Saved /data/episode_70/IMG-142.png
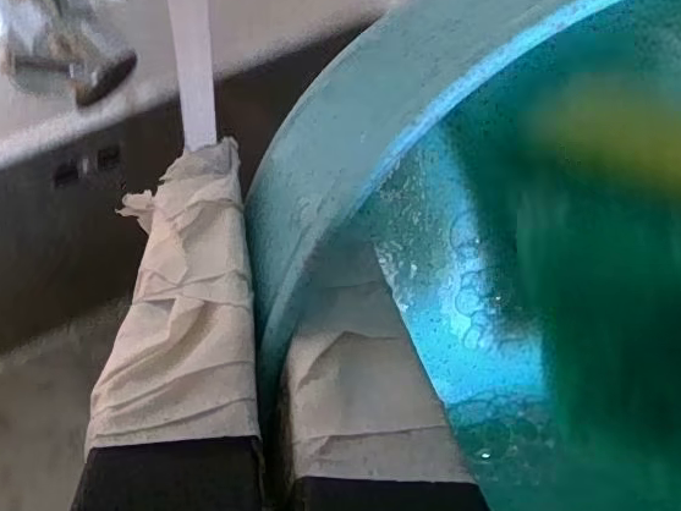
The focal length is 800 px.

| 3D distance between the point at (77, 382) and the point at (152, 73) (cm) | 25 |
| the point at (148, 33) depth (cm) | 51 |
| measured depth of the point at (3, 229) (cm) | 49 |
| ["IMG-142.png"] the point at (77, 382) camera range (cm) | 60 |
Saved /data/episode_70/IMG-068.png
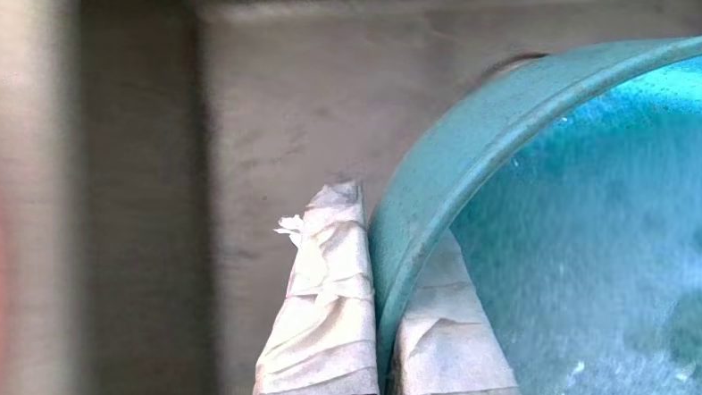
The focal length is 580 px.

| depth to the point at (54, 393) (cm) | 17 |
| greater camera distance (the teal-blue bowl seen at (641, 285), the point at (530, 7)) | point at (530, 7) |
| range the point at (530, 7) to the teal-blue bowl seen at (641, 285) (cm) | 34 |
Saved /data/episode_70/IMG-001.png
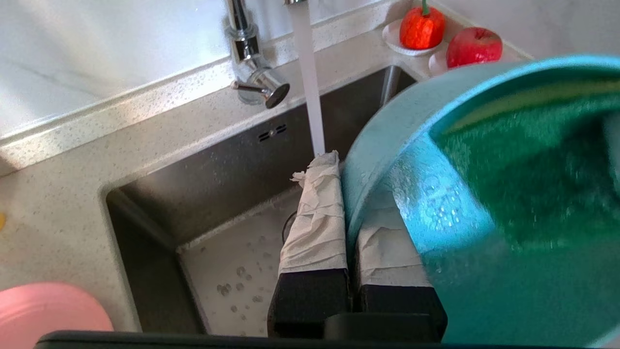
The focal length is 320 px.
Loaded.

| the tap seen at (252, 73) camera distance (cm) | 41 |
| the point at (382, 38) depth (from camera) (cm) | 58 |
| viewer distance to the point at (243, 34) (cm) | 40 |
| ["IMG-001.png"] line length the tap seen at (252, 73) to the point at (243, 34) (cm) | 5 |
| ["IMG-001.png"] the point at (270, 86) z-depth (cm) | 41 |
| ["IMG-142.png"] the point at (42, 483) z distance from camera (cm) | 55 |
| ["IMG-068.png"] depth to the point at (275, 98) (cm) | 42 |
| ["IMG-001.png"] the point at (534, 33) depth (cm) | 44 |
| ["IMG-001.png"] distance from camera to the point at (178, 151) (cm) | 45 |
